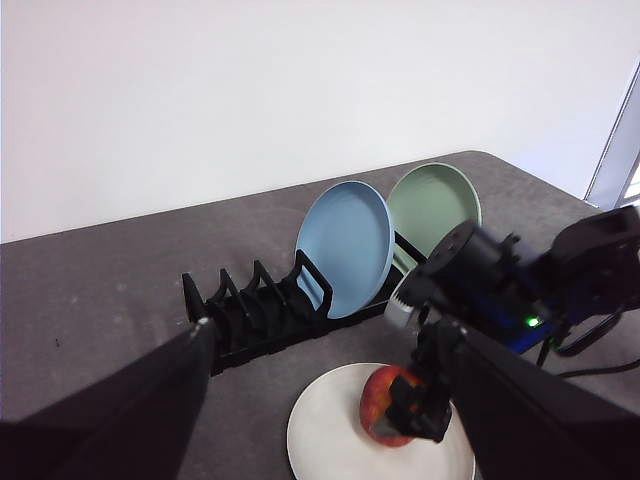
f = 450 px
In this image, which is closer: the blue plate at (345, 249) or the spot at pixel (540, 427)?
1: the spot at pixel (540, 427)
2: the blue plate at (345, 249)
1
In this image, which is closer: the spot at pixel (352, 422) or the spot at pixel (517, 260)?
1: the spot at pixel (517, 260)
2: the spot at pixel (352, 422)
1
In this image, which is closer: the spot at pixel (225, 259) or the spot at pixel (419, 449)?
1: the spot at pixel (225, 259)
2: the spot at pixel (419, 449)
2
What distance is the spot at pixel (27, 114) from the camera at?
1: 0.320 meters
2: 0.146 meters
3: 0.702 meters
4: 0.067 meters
3
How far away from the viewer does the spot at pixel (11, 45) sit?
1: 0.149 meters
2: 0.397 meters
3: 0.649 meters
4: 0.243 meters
3
